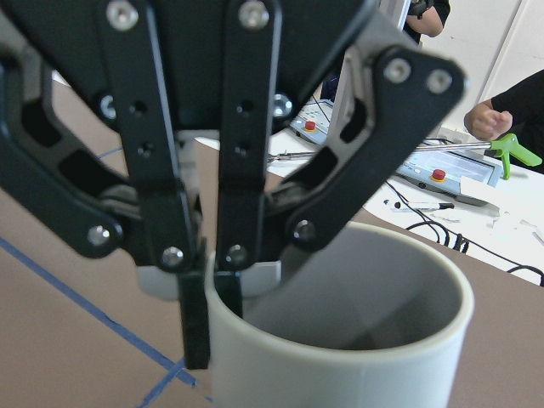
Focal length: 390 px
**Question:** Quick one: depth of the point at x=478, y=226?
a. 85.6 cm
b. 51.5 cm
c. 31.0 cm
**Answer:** a

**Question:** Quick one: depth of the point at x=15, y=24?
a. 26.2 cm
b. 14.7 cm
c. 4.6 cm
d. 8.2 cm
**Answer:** d

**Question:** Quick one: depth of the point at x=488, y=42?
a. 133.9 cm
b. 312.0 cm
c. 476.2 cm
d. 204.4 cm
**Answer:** d

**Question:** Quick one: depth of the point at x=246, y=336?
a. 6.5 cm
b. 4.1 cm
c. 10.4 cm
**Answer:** c

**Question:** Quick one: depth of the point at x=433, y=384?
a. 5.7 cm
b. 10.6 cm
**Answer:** b

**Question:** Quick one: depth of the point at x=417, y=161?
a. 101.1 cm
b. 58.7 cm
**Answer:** a

